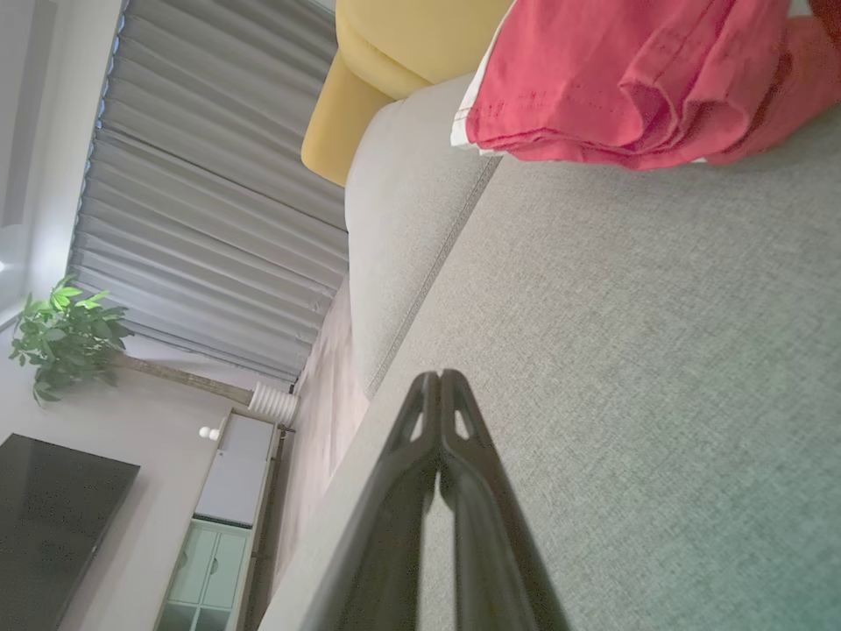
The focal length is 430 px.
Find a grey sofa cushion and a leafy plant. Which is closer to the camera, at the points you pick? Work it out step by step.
Grey sofa cushion: pixel (417, 198), depth ≈ 66.6 cm
Leafy plant: pixel (70, 331), depth ≈ 298.8 cm
Compare the depths: 66.6 < 298.8
Closer: grey sofa cushion
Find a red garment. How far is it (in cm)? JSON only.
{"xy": [639, 84], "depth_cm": 13.3}
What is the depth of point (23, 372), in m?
2.86
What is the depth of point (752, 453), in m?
0.12
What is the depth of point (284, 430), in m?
3.24
